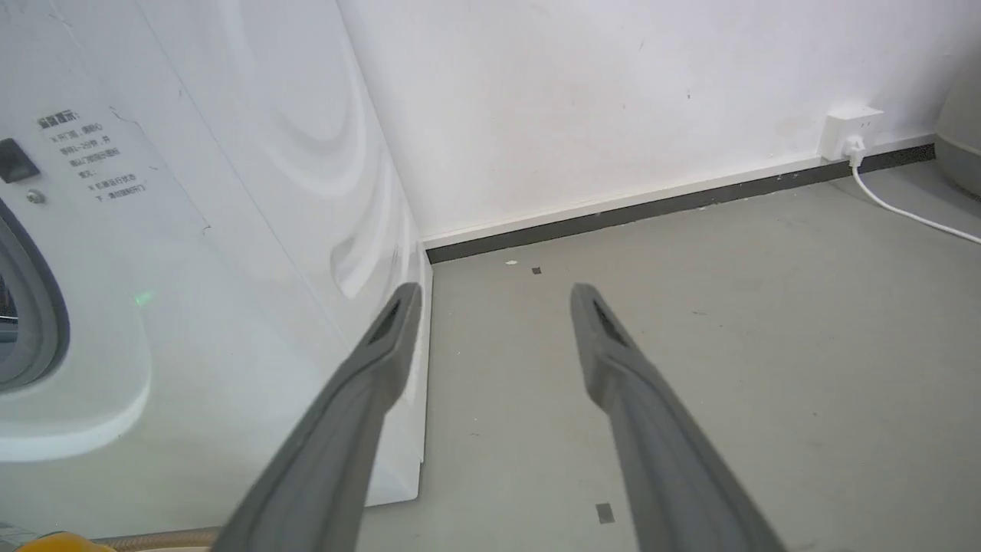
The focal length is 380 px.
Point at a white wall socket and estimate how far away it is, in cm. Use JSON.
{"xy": [853, 119], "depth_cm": 70.3}
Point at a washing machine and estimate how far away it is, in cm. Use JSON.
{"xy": [212, 250], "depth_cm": 22.1}
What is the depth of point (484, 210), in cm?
80.6
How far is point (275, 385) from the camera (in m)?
0.30
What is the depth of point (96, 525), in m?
0.46
